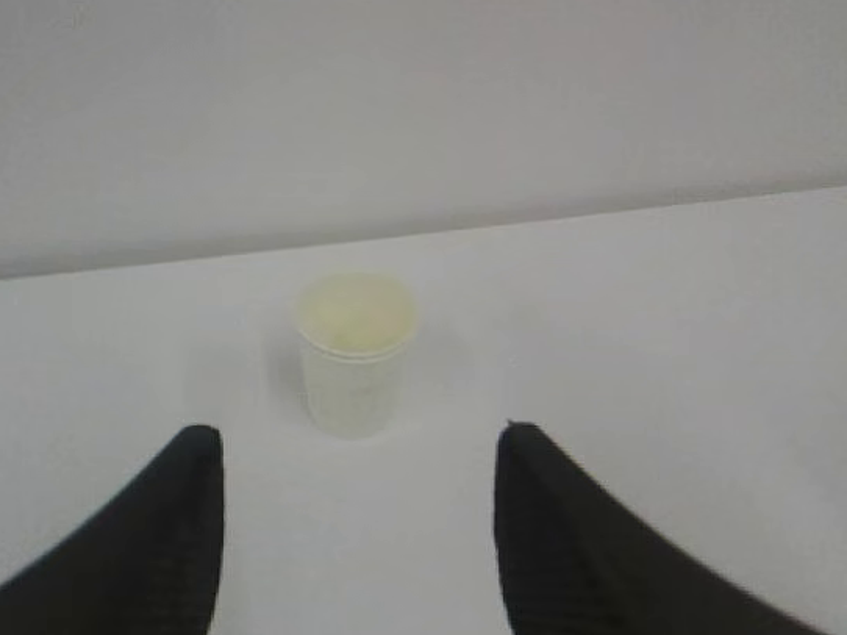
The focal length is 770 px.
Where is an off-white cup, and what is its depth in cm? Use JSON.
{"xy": [355, 319], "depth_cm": 47.5}
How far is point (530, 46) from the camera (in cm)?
55.1
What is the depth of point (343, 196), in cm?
62.1
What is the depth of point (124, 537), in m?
0.085
